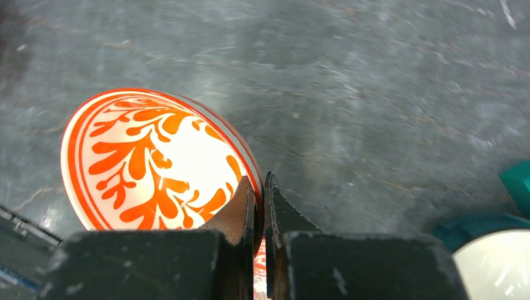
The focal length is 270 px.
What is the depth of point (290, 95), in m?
0.24
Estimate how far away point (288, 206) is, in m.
0.10
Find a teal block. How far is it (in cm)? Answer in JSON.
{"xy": [514, 176], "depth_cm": 21.8}
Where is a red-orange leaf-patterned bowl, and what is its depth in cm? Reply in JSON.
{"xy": [157, 157], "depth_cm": 17.4}
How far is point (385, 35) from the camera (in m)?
0.23
